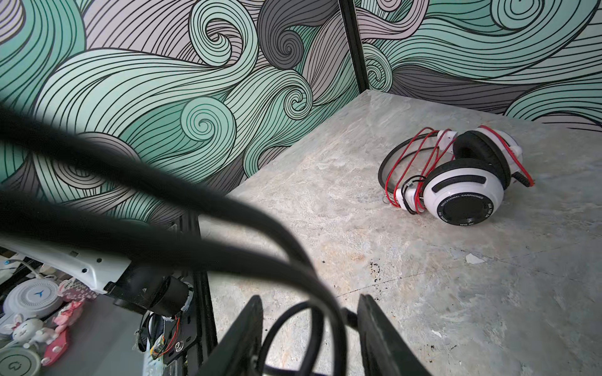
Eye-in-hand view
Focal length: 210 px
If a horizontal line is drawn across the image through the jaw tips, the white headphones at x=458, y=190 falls above it.
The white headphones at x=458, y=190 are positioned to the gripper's right.
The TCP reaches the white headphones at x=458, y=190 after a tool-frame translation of 20.8 cm to the right, 4.9 cm down and 19.3 cm forward.
